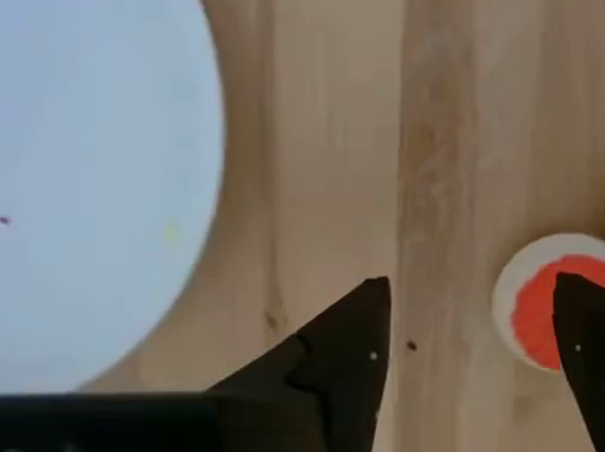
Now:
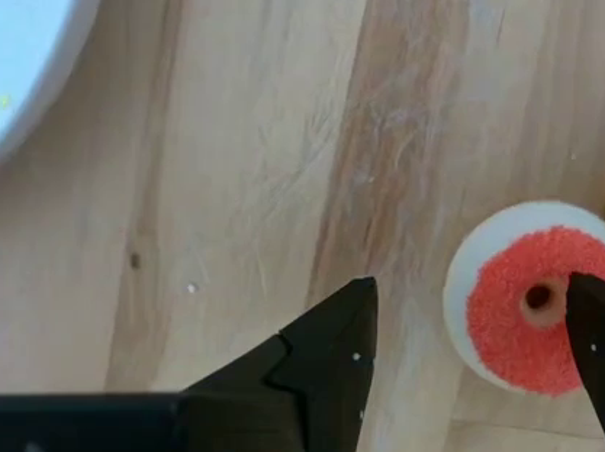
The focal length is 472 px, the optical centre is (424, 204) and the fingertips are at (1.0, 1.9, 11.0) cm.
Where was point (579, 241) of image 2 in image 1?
[583, 264]
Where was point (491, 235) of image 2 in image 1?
[520, 265]
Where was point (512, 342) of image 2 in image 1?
[548, 340]
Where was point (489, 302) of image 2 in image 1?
[527, 314]
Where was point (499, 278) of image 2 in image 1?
[531, 297]
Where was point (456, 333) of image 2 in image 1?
[506, 338]
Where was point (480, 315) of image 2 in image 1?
[522, 323]
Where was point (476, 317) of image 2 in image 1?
[519, 325]
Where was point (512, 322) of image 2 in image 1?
[546, 326]
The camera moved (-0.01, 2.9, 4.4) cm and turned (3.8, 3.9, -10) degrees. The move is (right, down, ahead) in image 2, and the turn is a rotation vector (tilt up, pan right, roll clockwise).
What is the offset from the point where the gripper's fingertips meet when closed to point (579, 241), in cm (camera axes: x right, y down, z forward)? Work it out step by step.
Match in image 1: (583, 264)
Lens distortion: small
Without the rotation = (583, 264) rotated by (-3.8, -3.9, 10) degrees = (535, 318)
Disparity in y = 318 - 241 = 77 px
Pixels from centre = 318 - 204 = 114 px
Depth = (focal length * move down - pixels from centre * move ahead) / disparity = (472 * 2.9 - 114 * 4.4) / 77 = (1368.8 - 501.6) / 77 = 867.2 / 77 = 11.3 cm
Right of the camera = (x - centre x) * depth / focal length = (579 - 424) * 11.3 / 472 = 3.7 cm
Down from the camera = (y - centre y) * depth / focal length = (241 - 204) * 11.3 / 472 = 0.9 cm
From the fingertips = (right, down, depth) - fingertips = (3.7, 0.9, 11.3) - (1.0, 1.9, 11.0) = (2.7, -1.0, 0.3) cm
Is that point where the fingertips would close? maybe
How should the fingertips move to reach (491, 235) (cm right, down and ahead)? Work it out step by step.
Match in image 1: (520, 265)
Lens distortion: small
Without the rotation = (520, 265) rotated by (-3.8, -3.9, 10) degrees = (473, 309)
Disparity in y = 309 - 235 = 74 px
Pixels from centre = 309 - 204 = 105 px
Depth = (focal length * move down - pixels from centre * move ahead) / disparity = (472 * 2.9 - 105 * 4.4) / 74 = (1368.8 - 462) / 74 = 906.8 / 74 = 12.3 cm
Right of the camera = (x - centre x) * depth / focal length = (491 - 424) * 12.3 / 472 = 1.7 cm
Down from the camera = (y - centre y) * depth / focal length = (235 - 204) * 12.3 / 472 = 0.8 cm
From the fingertips = (right, down, depth) - fingertips = (1.7, 0.8, 12.3) - (1.0, 1.9, 11.0) = (0.7, -1.1, 1.3) cm
Is that point where the fingertips would close? no
